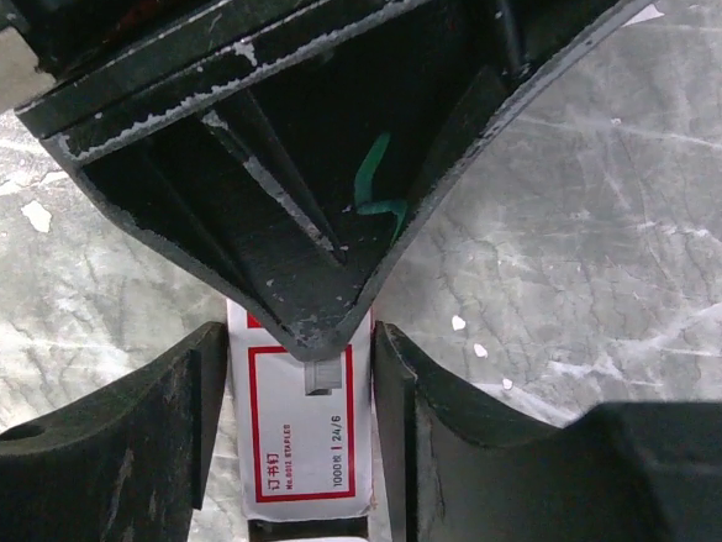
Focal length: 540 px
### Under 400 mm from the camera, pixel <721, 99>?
yes

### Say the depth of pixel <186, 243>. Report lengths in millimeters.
92 mm

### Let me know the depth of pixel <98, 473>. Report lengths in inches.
2.5 in

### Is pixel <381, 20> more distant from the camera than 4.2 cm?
yes

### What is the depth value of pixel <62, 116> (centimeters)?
6.4 cm

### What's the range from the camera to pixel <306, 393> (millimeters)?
141 mm

